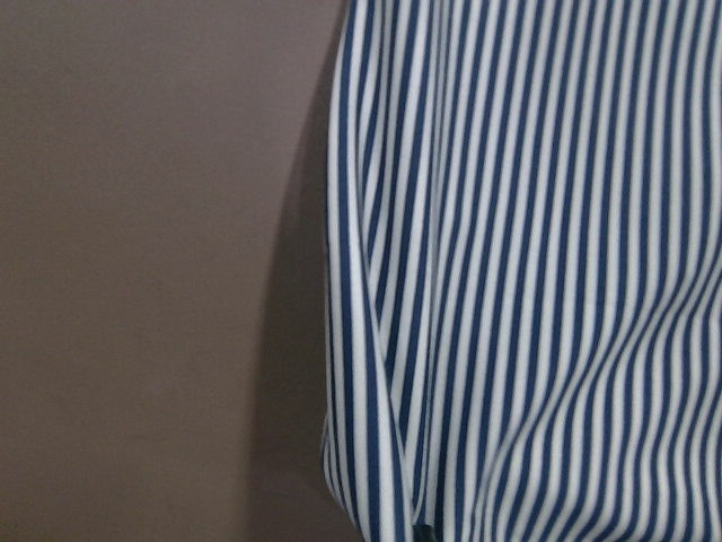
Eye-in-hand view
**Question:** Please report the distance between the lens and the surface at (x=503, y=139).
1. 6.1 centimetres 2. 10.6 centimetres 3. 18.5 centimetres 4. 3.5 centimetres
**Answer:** 3.

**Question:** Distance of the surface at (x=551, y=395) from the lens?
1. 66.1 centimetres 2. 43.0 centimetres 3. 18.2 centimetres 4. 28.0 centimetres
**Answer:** 3.

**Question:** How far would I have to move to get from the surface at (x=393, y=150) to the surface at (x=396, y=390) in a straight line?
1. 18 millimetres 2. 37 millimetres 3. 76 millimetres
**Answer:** 3.

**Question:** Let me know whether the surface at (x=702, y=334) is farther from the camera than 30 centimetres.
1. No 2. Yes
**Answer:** 1.

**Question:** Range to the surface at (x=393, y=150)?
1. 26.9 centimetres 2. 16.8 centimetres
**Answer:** 2.

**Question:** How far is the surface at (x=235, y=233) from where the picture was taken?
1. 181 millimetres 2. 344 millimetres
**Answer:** 1.

